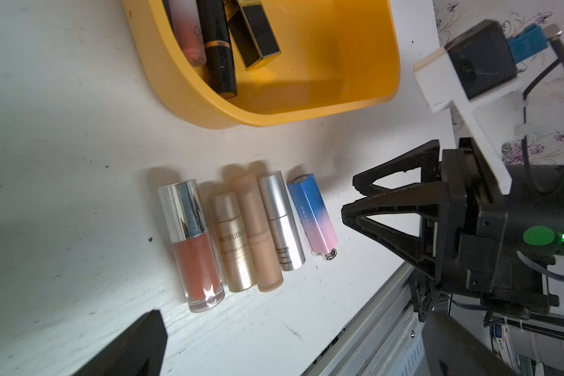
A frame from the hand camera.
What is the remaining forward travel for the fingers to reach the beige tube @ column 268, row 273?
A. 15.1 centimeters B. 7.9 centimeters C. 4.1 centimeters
B

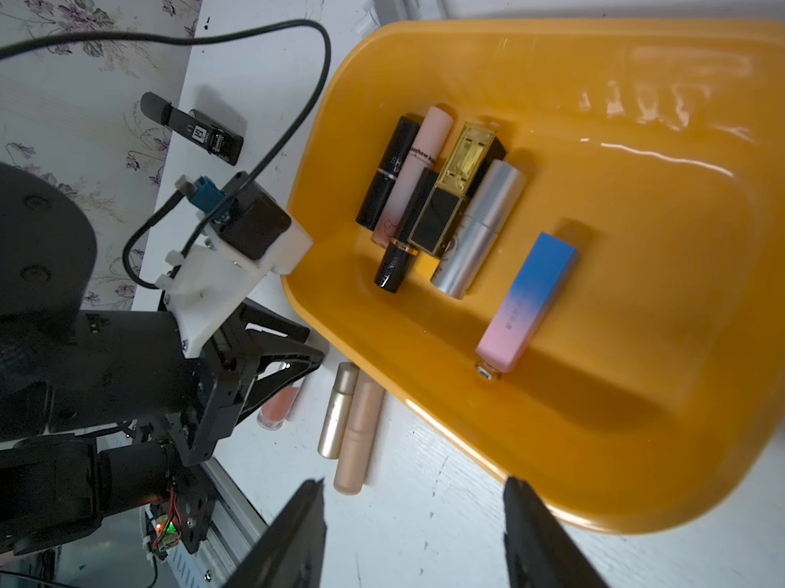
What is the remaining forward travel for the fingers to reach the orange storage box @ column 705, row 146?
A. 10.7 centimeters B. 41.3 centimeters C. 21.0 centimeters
A

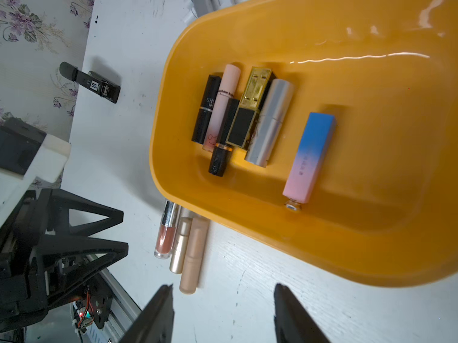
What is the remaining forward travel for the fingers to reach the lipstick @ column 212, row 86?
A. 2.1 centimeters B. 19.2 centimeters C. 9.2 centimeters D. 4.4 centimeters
B

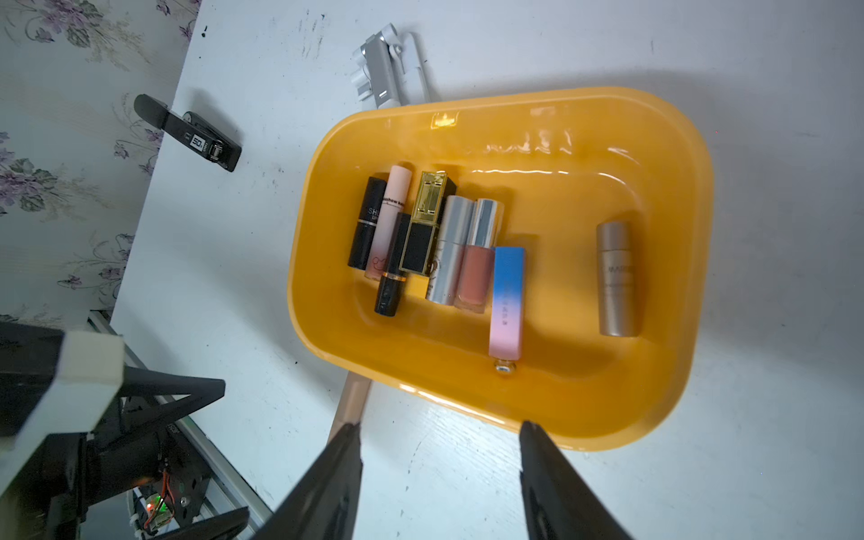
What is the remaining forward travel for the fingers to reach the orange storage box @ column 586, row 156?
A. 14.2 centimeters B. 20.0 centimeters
A

